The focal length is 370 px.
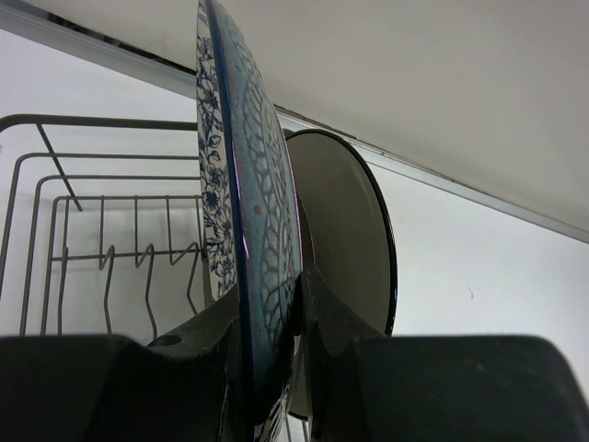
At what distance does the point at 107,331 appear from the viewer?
1.064 ft

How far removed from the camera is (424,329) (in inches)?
17.12

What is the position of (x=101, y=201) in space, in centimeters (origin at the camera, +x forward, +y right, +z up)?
(37.2, -20.0, 2.3)

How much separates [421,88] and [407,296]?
0.262 m

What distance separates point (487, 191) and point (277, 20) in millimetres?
427

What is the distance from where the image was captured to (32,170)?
36.5 centimetres

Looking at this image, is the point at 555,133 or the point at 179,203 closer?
the point at 179,203

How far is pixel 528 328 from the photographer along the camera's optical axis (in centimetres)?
50.0

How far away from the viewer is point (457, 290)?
48.0cm

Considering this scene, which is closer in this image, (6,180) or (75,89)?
(6,180)

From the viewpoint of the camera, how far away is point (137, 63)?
0.476m

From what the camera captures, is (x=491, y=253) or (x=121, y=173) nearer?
(x=121, y=173)

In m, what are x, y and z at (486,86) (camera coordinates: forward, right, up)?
(0.442, 0.233, 0.169)

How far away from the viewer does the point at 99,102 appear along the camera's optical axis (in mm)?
428

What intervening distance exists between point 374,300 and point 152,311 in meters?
0.236

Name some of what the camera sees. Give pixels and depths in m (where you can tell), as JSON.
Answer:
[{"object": "cream plate", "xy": [345, 231]}, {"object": "blue plate", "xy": [241, 231], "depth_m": 0.096}]

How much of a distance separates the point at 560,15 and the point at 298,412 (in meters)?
0.443

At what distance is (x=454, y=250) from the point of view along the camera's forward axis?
1.672ft
